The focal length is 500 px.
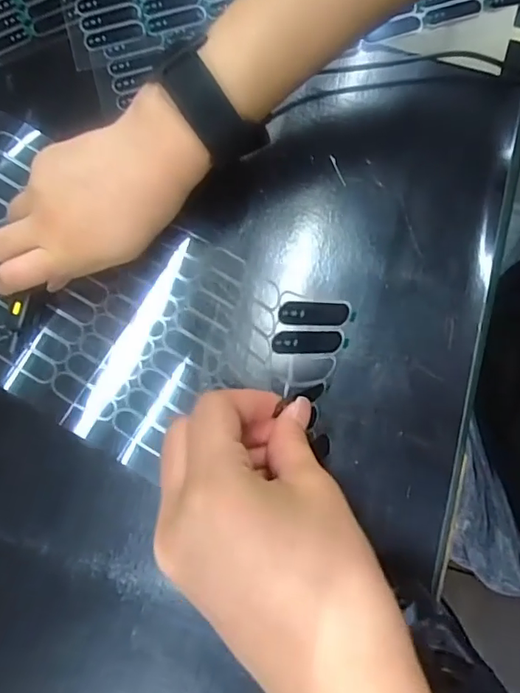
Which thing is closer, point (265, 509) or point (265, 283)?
point (265, 509)

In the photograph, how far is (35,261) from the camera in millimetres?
258

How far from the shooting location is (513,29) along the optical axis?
32.2 cm

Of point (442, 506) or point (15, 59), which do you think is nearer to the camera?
point (442, 506)

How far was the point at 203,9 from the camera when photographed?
32.1cm

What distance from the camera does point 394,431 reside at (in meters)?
0.281

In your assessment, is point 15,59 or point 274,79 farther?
point 15,59

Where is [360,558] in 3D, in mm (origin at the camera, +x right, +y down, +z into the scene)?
(30, 63, 155)

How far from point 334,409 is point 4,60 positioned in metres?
0.312

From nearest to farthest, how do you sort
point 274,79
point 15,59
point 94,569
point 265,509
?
point 265,509
point 274,79
point 94,569
point 15,59

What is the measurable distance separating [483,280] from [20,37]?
13.32 inches

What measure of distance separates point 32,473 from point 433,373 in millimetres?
229

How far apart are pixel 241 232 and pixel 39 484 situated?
18.2 centimetres

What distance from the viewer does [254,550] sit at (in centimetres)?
14.9

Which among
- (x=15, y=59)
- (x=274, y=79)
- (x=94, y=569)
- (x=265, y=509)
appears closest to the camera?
(x=265, y=509)

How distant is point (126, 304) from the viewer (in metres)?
0.292

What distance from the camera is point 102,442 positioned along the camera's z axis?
10.99 inches

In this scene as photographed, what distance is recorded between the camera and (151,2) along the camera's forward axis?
1.053 feet

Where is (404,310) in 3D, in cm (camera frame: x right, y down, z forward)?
(8.4, -2.1, 29.2)

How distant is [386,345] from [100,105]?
0.778ft

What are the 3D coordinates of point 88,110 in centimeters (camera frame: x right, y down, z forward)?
(-11.1, -15.4, 31.5)

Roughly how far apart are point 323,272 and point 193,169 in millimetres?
99

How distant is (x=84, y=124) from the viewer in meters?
0.313
